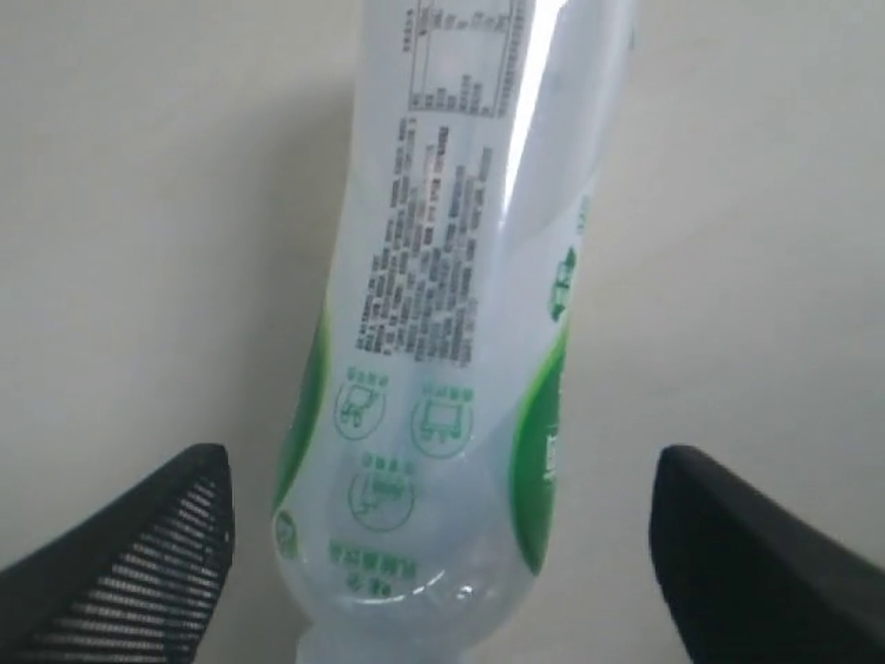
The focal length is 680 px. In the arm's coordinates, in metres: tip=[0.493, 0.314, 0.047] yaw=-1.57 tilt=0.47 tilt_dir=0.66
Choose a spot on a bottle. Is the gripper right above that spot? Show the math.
Bottle: pixel (443, 347)
Going straight down, the gripper lands at: (460, 485)
Error right in the picture ≈ -0.004 m
Error up in the picture ≈ 0.026 m
Picture right, in the arm's axes = (cos(yaw), sin(yaw)) = (cos(-1.57), sin(-1.57)) = (0.001, -1.000)
Picture up, in the arm's axes = (-sin(yaw), cos(yaw)) = (1.000, 0.001)
Move = error right × picture right + error up × picture up = -0.004 × (0.001, -1.000) + 0.026 × (1.000, 0.001) = (0.026, 0.004) m
New position = tip + move = (0.493, 0.314) + (0.026, 0.004) = (0.519, 0.318) m
Distance to move = √(0.026² + 0.004²) = 0.026 m
Lined up (within 0.02 m)? 0.026 ≥ 0.02, so no
